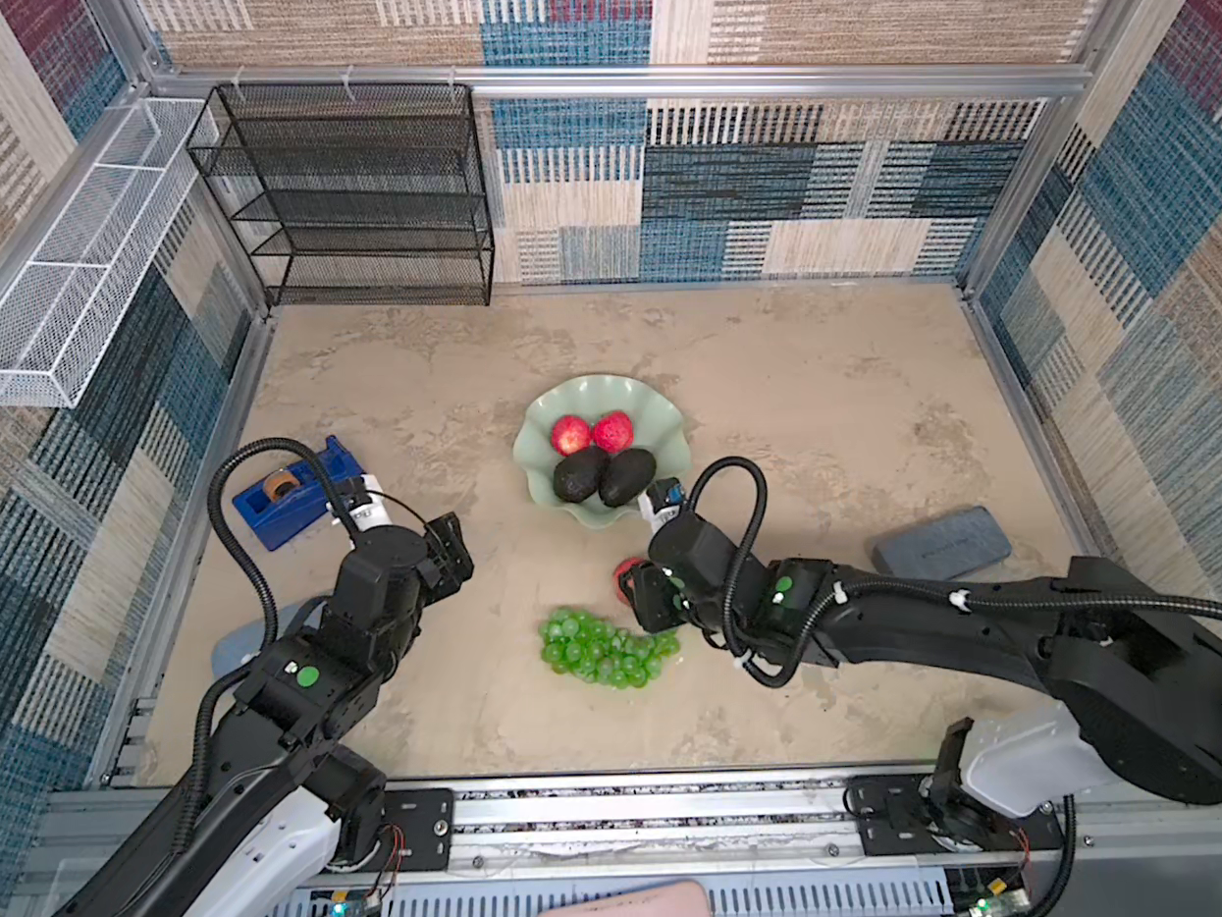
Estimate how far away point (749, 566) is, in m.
0.664
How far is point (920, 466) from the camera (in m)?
1.034
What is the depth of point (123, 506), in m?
0.903
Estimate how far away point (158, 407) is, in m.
0.984
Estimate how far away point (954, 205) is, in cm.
116.5
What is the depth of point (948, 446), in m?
1.037
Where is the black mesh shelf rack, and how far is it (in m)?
(343, 192), 1.132 m
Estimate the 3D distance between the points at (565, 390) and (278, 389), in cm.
44.0
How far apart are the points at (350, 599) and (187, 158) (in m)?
0.593
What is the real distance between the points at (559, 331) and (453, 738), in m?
0.595
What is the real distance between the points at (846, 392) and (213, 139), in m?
0.935
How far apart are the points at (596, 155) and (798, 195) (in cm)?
32.2
